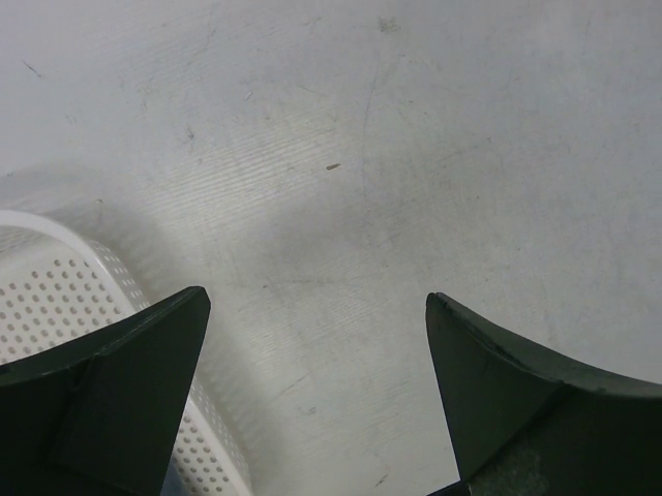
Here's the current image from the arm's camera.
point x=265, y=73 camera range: 0.343 m.
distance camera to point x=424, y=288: 0.385 m.
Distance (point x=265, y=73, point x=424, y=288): 0.239 m.
